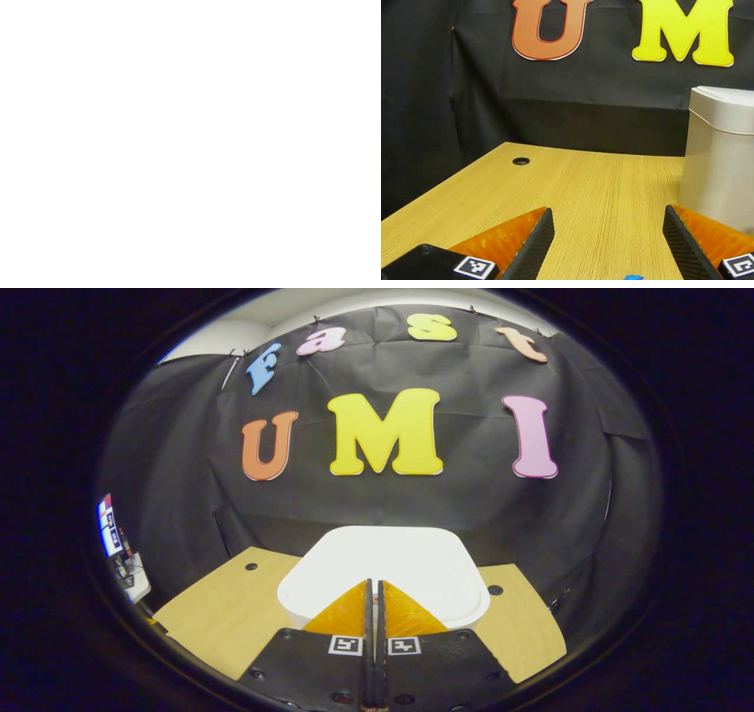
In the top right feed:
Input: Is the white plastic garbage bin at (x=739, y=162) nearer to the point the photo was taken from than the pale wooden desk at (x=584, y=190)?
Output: Yes
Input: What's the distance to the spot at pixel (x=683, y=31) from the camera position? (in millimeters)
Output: 547 mm
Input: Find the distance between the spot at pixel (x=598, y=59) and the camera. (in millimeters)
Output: 637 mm
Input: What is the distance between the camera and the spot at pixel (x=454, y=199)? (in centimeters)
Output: 42.5 cm
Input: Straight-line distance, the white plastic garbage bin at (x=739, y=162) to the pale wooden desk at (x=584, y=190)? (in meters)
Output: 0.326 m
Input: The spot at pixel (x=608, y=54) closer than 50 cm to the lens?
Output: No
